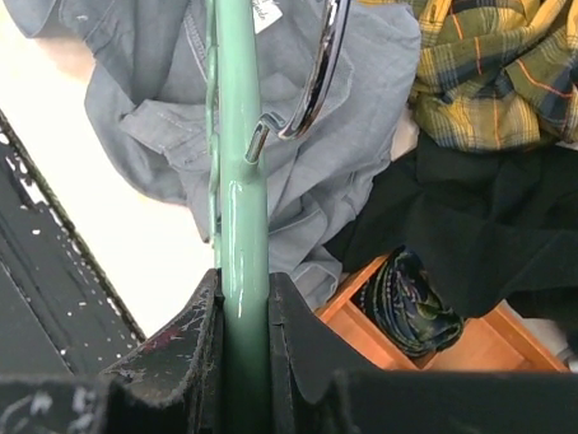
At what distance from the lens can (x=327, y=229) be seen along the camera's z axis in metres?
0.432

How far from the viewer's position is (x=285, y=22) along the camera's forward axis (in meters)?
0.330

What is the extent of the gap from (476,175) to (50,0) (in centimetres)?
42.3

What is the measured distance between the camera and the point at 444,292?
360mm

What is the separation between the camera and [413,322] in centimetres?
39.9

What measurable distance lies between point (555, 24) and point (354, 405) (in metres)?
0.497

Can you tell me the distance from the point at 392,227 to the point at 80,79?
0.323 meters

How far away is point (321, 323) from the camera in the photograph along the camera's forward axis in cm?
9.6

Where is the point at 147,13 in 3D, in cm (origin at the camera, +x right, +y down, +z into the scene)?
(-10.8, -15.5, 36.9)

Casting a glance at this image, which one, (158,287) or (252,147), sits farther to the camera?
(158,287)

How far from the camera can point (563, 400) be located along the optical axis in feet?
0.112

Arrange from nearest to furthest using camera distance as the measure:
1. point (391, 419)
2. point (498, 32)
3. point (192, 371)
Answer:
point (391, 419) → point (192, 371) → point (498, 32)

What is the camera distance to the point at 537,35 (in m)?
0.425

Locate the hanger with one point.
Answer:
(236, 108)

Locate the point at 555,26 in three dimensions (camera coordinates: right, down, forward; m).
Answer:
(0.232, -0.167, 0.437)

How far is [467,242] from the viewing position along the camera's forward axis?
15.86 inches

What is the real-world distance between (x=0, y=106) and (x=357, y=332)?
0.389 m

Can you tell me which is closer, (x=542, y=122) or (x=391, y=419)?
(x=391, y=419)
